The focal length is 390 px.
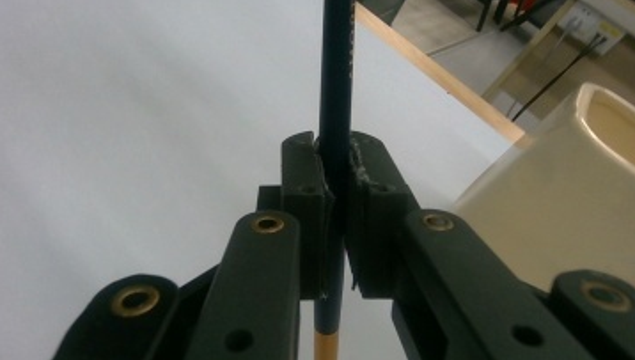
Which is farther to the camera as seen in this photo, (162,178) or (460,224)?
(162,178)

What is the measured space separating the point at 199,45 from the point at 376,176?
0.779 feet

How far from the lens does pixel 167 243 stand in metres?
0.175

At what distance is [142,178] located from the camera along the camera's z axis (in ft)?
0.626

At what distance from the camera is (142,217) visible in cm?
17.8

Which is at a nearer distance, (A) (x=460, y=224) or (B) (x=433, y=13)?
(A) (x=460, y=224)

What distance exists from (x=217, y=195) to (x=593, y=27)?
1451 mm

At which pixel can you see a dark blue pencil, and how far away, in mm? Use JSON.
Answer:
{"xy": [336, 98], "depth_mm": 90}

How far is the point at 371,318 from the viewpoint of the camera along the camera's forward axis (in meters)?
0.194

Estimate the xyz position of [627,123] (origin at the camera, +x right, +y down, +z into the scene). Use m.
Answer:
(0.161, -0.030, 0.207)

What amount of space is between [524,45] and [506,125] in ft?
10.880

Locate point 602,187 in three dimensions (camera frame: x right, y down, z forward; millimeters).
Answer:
(112, 3, 156)

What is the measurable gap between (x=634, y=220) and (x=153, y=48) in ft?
0.907

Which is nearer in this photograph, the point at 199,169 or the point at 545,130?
the point at 545,130

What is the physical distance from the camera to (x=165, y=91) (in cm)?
23.5

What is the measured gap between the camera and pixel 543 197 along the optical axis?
17.1cm

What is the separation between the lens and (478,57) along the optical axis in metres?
2.583

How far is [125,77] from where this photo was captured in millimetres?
229
